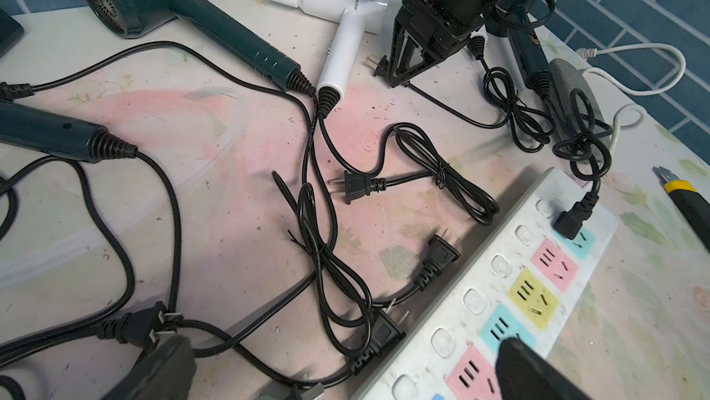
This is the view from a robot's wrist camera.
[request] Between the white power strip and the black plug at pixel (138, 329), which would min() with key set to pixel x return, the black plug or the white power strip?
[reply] the black plug
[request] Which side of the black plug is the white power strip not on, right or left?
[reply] left
